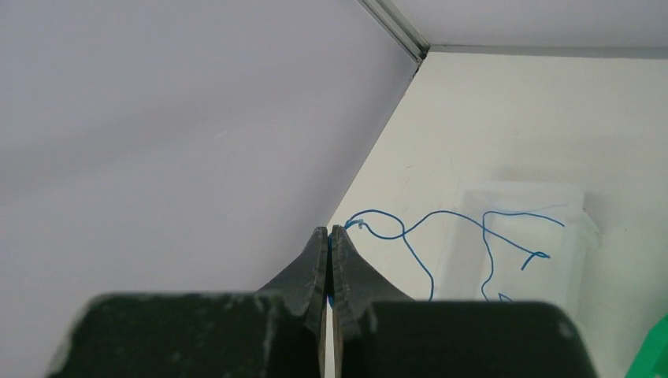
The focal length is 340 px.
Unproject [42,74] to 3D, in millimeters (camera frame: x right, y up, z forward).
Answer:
(-349, 140, 402)

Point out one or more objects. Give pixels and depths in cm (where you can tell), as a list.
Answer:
- white bin (520, 190): 32.8 cm
- blue cable (452, 211)

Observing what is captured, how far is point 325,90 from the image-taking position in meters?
0.595

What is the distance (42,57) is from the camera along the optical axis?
15.64 inches

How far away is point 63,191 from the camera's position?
45.1 cm

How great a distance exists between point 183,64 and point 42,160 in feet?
0.710

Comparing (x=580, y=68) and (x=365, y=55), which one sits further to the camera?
(x=365, y=55)

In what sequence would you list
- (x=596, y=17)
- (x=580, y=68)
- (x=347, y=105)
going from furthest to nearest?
(x=347, y=105), (x=580, y=68), (x=596, y=17)

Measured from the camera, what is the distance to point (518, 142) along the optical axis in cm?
42.7

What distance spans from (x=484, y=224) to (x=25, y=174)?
22.39 inches

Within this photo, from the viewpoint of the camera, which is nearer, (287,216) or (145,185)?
(145,185)

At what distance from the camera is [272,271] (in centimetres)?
66.9

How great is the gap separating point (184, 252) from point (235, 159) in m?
0.177

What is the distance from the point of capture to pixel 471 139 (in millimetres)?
478

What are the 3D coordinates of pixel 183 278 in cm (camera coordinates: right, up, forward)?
(-25.9, -14.8, 57.9)

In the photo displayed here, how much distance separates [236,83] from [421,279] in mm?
392

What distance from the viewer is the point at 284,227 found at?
649 millimetres

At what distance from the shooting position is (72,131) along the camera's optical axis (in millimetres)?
435
